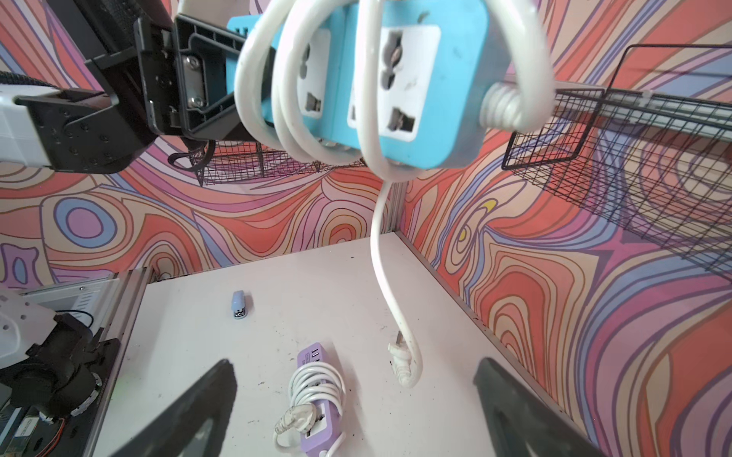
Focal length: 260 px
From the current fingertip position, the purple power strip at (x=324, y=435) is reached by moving 4.1 centimeters left, 29.8 centimeters down and 12.8 centimeters forward.
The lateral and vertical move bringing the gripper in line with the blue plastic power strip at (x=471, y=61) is 3.4 centimeters right and 9.5 centimeters up.
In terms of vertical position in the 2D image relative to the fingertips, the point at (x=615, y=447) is further down.
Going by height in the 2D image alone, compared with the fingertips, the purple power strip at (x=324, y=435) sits lower.
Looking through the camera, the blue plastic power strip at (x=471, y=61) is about 7.5 centimeters away.
